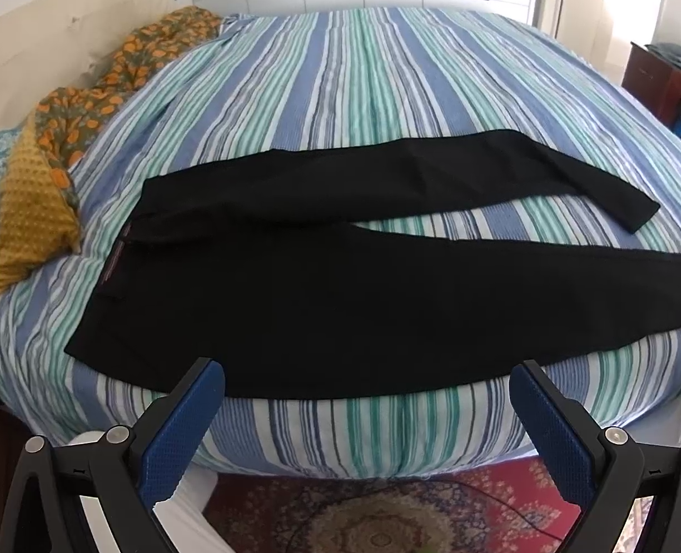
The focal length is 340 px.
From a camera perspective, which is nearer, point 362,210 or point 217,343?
point 217,343

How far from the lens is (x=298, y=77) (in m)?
0.717

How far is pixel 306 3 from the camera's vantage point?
5.479ft

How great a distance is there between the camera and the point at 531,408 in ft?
0.286

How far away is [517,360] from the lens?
0.864 feet

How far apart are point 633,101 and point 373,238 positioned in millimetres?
958

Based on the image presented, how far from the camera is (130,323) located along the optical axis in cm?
33.1

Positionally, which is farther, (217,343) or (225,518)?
(225,518)

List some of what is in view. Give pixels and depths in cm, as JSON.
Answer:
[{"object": "patterned red rug", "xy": [397, 535], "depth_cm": 52.8}]

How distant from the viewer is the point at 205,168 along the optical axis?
0.505 metres

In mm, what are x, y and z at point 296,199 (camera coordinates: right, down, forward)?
(-55, -95, 417)

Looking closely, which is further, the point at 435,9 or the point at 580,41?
the point at 580,41

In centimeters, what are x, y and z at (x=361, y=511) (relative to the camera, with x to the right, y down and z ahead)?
(3.2, 47.0, 56.7)

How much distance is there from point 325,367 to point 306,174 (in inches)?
10.94

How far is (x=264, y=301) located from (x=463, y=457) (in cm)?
24.9

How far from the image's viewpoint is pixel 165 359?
303mm

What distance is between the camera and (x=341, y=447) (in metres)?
0.268

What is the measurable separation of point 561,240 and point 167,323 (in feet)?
1.550
